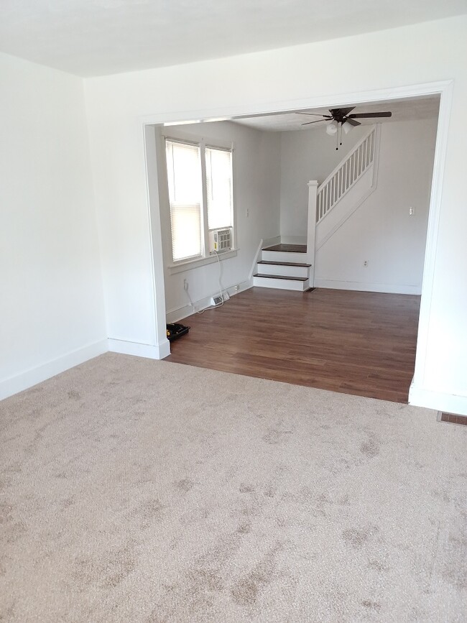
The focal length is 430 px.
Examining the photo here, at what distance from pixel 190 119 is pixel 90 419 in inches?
96.6

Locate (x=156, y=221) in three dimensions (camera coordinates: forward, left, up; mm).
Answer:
(4008, 706, 828)

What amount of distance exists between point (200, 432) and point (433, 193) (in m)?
2.20

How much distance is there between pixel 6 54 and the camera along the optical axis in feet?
10.2

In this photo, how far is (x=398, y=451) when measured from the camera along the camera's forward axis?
2631 mm

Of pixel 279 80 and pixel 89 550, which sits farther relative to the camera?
pixel 279 80

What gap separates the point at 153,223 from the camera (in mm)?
3965

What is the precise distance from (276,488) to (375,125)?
609 cm

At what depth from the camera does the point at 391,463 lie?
98.9 inches

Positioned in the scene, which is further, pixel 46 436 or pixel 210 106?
pixel 210 106

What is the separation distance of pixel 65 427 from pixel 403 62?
10.7 feet

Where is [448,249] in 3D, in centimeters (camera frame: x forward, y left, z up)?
(287, -142, 41)

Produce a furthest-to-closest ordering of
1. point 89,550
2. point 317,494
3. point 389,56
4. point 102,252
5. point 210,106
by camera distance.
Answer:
point 102,252 → point 210,106 → point 389,56 → point 317,494 → point 89,550

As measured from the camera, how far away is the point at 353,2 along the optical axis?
2316 millimetres

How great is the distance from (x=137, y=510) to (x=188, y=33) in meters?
2.81

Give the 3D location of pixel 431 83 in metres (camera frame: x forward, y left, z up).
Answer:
(2.69, -1.23, 1.41)

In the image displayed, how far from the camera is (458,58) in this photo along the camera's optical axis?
8.59 feet

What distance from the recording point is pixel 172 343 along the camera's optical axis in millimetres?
4668

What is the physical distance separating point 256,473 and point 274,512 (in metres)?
0.32

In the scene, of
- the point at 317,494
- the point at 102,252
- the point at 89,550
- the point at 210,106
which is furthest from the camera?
the point at 102,252

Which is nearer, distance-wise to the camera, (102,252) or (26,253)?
(26,253)

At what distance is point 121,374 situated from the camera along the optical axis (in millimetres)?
3861

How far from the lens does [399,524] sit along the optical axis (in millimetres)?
2049
